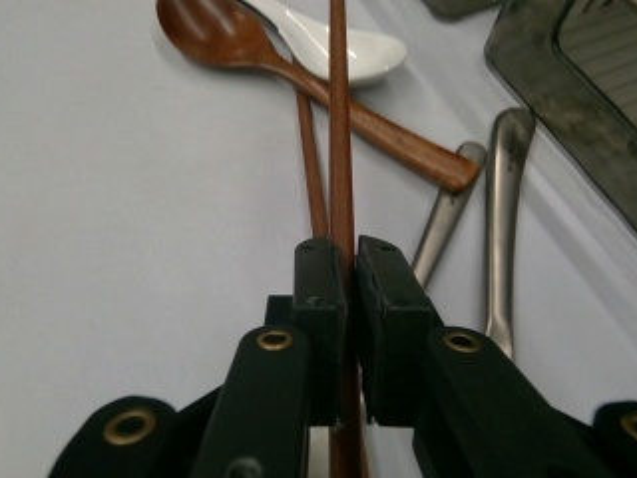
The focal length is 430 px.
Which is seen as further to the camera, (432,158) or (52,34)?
(52,34)

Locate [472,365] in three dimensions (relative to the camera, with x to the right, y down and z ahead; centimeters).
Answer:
(2.3, 1.9, 6.5)

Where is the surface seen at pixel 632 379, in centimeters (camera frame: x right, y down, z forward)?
(10.8, 4.8, 15.3)

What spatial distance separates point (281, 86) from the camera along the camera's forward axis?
0.704 ft

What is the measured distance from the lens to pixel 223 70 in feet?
0.72

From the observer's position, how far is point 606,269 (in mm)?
172

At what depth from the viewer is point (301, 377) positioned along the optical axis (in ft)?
0.20

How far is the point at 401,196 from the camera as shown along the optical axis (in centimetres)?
18.6

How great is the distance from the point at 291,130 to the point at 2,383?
0.15 m

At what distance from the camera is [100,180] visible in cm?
19.0

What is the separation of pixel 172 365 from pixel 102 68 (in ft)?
0.54

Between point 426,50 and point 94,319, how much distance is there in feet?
0.66

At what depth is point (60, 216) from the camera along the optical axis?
18.1 cm

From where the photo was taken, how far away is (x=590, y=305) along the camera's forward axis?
6.49 inches

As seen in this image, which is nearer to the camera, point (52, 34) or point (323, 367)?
point (323, 367)

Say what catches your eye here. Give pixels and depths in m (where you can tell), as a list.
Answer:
- brown chopstick [339, 120]
- white ceramic spoon [353, 48]
- wooden spoon [227, 34]: 0.212 m

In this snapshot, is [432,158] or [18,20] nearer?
[432,158]

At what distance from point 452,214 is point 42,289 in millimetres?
167
